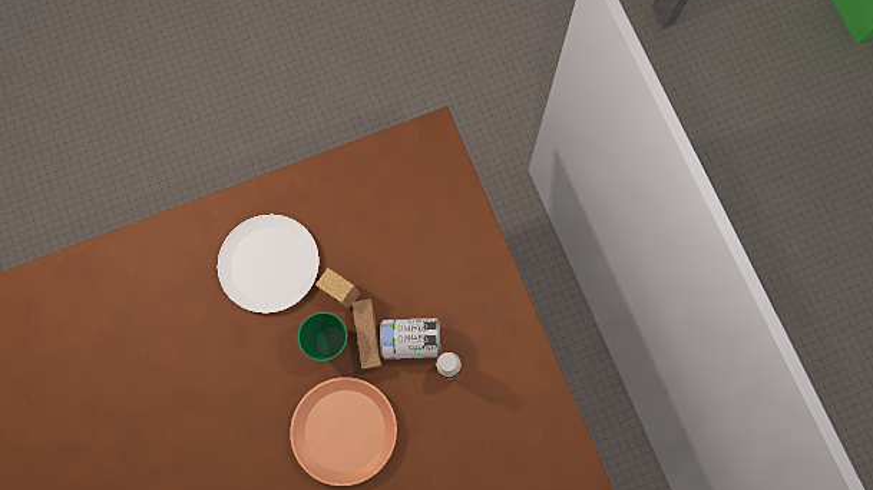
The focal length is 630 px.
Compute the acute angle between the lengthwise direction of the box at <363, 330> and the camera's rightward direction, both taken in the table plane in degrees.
80 deg
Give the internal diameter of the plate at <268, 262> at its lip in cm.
20 cm
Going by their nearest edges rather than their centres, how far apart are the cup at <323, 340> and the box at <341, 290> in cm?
3 cm
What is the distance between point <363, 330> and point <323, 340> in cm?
9 cm
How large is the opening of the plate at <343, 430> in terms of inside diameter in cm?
19 cm
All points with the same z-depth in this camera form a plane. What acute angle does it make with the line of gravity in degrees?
74 deg
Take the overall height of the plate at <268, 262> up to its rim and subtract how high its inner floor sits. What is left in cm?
1 cm
